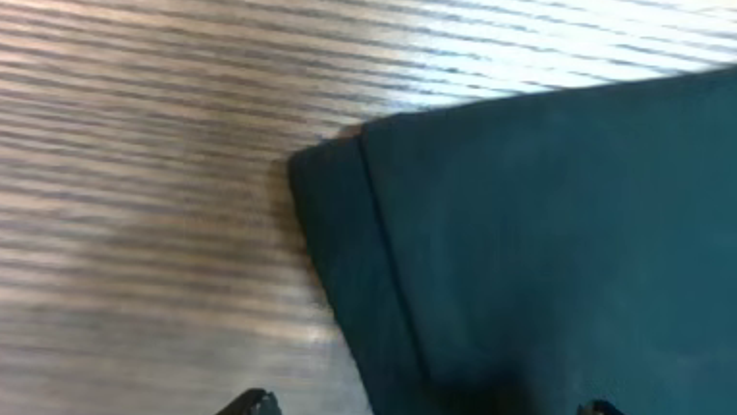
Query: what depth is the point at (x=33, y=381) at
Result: 132 millimetres
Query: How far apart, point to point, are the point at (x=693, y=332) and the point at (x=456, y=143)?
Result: 68 millimetres
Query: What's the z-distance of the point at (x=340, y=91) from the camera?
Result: 132 millimetres
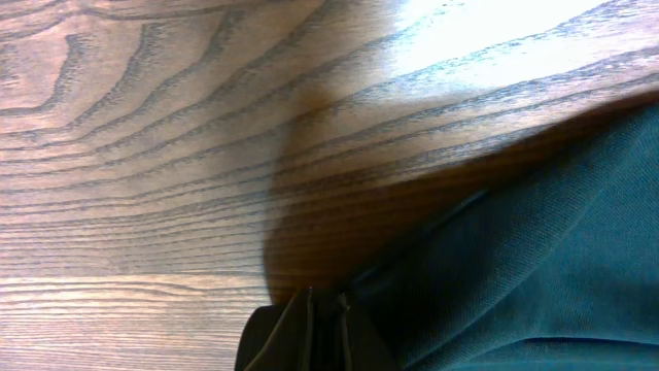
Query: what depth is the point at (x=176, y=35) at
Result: 116 millimetres
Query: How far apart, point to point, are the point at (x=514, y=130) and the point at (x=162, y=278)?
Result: 190 millimetres
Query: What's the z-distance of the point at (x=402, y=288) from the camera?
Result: 149 millimetres
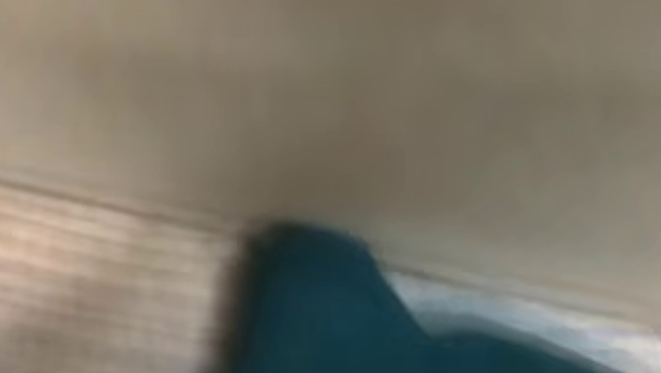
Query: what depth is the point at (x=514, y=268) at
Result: 273 millimetres
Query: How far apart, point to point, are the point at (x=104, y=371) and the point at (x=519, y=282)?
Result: 148 millimetres
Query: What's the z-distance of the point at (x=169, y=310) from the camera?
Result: 275 millimetres
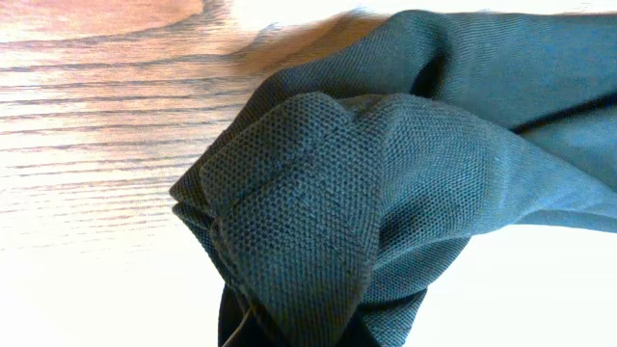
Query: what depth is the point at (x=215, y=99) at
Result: 142 millimetres
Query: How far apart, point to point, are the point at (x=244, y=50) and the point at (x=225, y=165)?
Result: 73 millimetres
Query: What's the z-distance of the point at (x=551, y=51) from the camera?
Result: 153 millimetres
